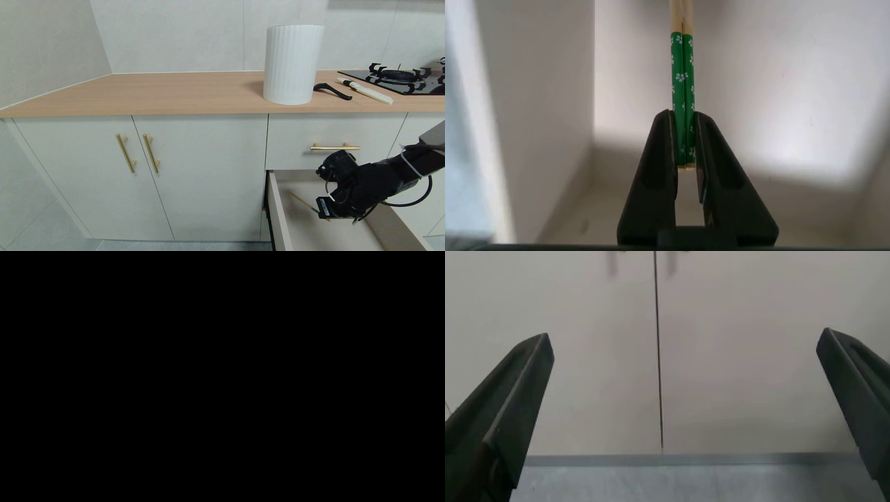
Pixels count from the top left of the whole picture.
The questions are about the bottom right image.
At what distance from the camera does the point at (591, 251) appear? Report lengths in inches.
19 in
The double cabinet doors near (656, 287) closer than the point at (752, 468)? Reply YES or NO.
YES
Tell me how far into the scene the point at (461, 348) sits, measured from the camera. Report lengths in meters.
0.58 m
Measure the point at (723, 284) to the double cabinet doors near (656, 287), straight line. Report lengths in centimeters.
10 cm
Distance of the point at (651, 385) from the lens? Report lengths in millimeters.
641 mm
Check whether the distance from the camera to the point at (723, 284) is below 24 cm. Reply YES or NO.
NO
